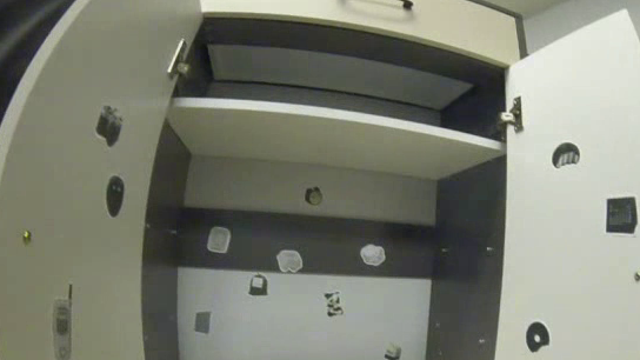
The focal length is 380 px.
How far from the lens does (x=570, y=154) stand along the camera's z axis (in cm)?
36.4

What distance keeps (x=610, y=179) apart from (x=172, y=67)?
0.498 meters

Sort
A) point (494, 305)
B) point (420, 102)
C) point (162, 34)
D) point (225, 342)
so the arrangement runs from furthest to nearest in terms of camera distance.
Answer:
1. point (420, 102)
2. point (225, 342)
3. point (494, 305)
4. point (162, 34)

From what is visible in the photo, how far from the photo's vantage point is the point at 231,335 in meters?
0.610

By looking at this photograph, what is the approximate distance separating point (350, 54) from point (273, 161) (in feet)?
0.860

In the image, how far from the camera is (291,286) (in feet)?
2.115

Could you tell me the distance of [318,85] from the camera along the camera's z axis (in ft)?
2.395

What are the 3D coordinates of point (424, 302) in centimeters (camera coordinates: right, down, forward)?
(19.8, 26.6, 66.5)

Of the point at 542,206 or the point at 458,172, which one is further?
the point at 458,172

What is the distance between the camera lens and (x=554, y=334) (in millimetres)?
311

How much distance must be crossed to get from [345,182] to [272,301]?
11.15 inches

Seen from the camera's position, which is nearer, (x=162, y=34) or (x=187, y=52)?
(x=162, y=34)

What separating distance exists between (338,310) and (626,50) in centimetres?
64.3

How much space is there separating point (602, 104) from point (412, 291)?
1.673 feet

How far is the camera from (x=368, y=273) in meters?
0.667

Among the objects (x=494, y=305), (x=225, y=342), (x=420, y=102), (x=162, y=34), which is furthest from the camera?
(x=420, y=102)

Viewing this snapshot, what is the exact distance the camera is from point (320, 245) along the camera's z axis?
671 mm

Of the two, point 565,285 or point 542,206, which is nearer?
point 565,285

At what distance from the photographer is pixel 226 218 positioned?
2.181 feet

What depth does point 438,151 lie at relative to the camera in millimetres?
574

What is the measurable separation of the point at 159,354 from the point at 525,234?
54.2cm

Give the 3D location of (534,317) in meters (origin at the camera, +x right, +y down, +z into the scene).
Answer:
(0.245, 0.171, 0.351)

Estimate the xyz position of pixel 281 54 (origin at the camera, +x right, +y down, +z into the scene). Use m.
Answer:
(-0.073, -0.245, 0.615)
